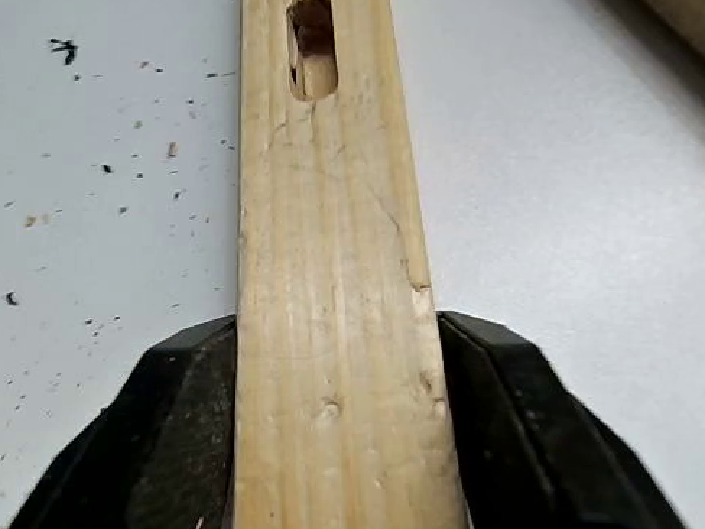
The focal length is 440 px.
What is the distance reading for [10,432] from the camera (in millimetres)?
98

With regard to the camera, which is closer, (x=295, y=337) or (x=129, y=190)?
(x=295, y=337)

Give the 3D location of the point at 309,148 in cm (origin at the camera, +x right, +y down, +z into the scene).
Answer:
(-0.9, -2.5, 9.8)

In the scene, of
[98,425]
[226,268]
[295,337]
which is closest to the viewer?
[98,425]

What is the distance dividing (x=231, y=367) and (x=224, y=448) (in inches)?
0.57

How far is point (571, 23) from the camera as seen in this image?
0.126m

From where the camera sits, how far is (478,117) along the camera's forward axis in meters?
0.119

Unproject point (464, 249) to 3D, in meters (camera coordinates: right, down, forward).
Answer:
(0.027, -0.003, 0.107)

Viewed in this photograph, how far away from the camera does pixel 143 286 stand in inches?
4.30

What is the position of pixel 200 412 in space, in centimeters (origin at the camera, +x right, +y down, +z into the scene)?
(-2.5, 2.4, 6.8)

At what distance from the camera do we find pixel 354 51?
0.108 metres

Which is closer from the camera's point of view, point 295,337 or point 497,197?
point 295,337

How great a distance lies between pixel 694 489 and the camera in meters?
0.082

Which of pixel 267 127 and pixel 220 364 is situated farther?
pixel 267 127

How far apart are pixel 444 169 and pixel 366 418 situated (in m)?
0.069

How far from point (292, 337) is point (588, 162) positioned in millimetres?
83

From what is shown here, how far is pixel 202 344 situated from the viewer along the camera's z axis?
0.073 metres

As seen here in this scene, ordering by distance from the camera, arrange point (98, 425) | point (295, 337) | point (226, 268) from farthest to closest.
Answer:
1. point (226, 268)
2. point (295, 337)
3. point (98, 425)

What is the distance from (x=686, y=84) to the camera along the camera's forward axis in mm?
114

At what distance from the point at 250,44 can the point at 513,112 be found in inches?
2.69

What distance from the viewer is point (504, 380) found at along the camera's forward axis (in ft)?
0.215

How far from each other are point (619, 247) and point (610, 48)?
0.185 ft
